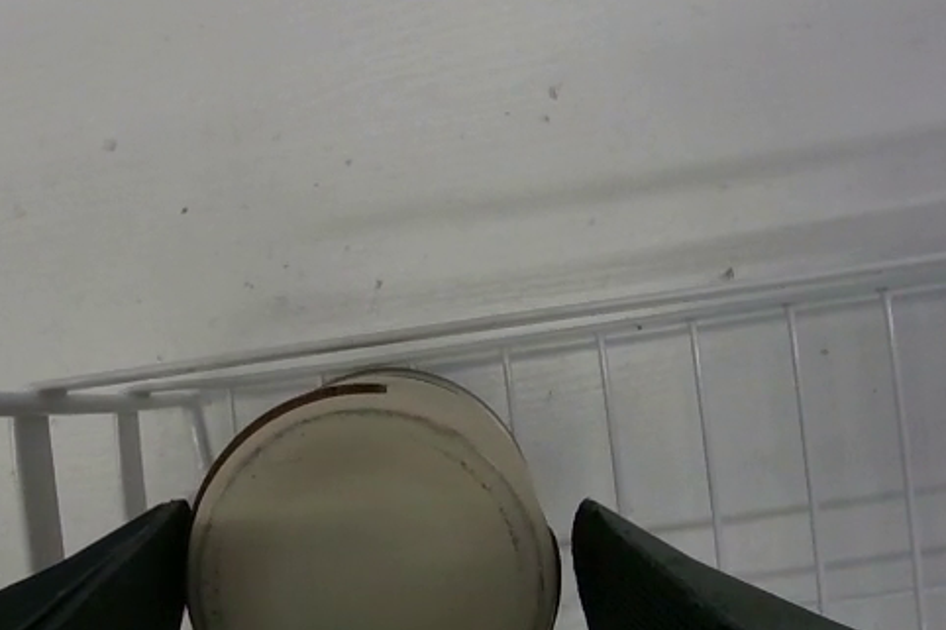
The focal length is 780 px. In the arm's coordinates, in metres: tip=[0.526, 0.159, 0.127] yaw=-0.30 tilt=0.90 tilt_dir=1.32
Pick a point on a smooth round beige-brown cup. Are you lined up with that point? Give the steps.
Smooth round beige-brown cup: at (369, 591)
Going straight down, the gripper lands at: (377, 499)
Error right in the picture: about 0.000 m
Error up in the picture: about -0.013 m
Picture right, in the arm's axes = (cos(yaw), sin(yaw)) = (cos(-0.30), sin(-0.30)) = (0.955, -0.296)
Picture up, in the arm's axes = (-sin(yaw), cos(yaw)) = (0.296, 0.955)
Move = error right * picture right + error up * picture up = 0.000 * (0.955, -0.296) + (-0.013) * (0.296, 0.955) = (-0.004, -0.012) m
Goal = tip + move = (0.526, 0.159) + (-0.004, -0.012) = (0.522, 0.147) m
Distance to move = sqrt((-0.004)^2 + (-0.012)^2) = 0.013 m
Lined up (within 0.02 m)? 0.013 < 0.02, so yes
